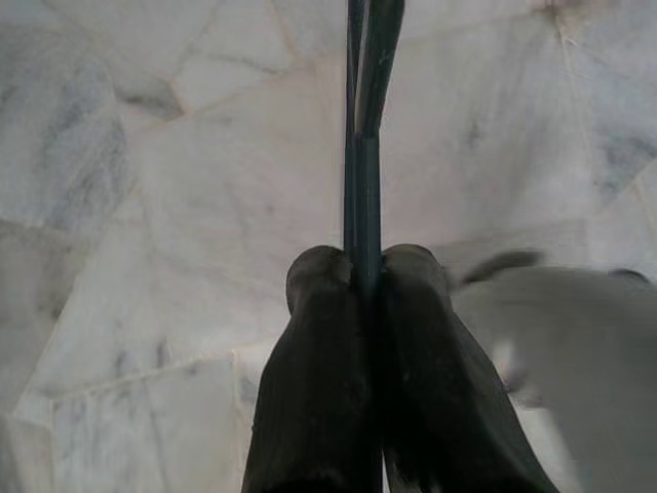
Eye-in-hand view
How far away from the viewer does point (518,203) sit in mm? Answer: Roughly 603 millimetres.
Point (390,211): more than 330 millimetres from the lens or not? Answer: Yes.
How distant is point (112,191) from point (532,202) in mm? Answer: Roughly 664 millimetres.
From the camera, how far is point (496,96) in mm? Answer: Roughly 601 millimetres.
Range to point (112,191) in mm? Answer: Roughly 673 millimetres.
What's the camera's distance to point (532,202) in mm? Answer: Roughly 601 millimetres.
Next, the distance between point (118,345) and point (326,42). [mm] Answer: Roughly 594 millimetres.
